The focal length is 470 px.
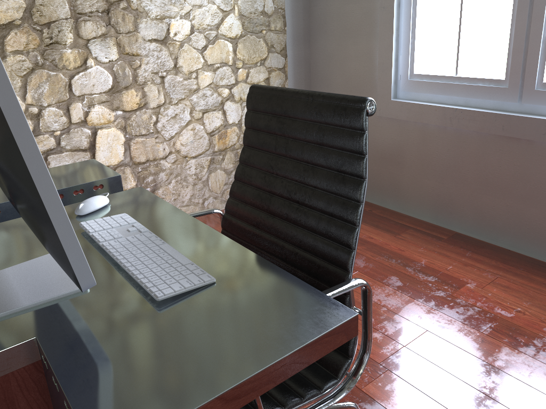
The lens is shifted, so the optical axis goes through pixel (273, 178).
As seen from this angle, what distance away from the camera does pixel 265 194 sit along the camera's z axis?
49.6 inches

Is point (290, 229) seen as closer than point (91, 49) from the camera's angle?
Yes

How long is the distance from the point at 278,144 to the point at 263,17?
2.03 metres

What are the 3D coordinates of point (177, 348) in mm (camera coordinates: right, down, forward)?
(-143, 254, 705)

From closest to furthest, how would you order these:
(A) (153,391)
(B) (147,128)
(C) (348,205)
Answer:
1. (A) (153,391)
2. (C) (348,205)
3. (B) (147,128)

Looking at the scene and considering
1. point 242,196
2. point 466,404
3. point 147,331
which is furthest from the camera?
point 466,404

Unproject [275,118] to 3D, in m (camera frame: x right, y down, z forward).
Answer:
(0.01, -0.15, 1.22)

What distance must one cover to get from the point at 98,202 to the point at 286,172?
19.7 inches

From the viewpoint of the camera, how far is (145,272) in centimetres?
89

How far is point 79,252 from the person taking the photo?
27.8 inches

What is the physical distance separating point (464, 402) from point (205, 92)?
2.12m

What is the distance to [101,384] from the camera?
641 millimetres

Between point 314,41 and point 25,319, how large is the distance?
113 inches

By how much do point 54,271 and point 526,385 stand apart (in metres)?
1.51

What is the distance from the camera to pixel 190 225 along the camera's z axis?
1128 millimetres

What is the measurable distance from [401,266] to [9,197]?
1928 mm

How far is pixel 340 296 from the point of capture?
105cm

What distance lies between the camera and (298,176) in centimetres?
117

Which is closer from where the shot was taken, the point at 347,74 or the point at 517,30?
the point at 517,30

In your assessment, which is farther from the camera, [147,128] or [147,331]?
[147,128]

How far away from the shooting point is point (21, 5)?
219 centimetres

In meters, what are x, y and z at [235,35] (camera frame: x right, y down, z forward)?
(-0.23, -0.88, 2.93)

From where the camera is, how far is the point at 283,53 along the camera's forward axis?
3.19 m
